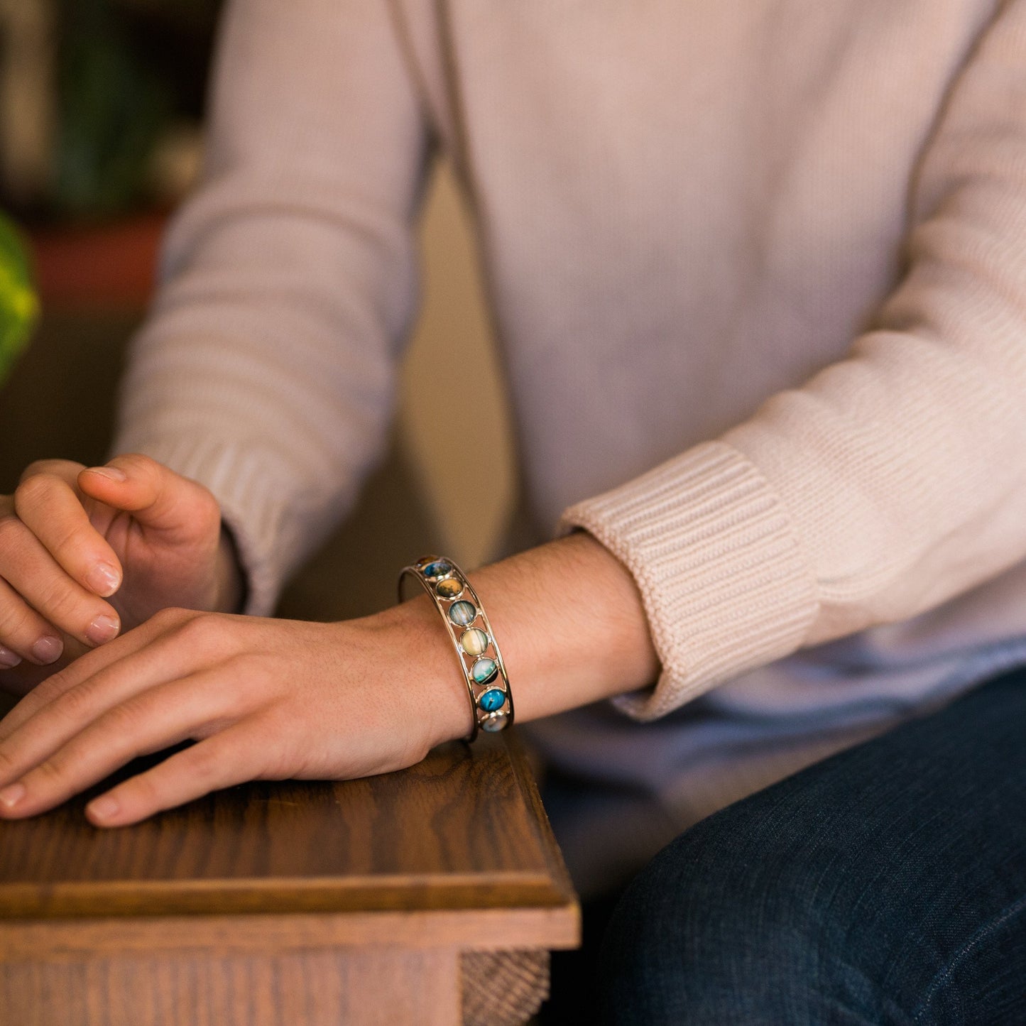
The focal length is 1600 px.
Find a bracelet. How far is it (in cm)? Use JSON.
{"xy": [467, 640], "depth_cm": 54.4}
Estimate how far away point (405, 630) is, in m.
0.548
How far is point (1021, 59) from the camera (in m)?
0.672
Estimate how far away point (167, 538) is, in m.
0.587
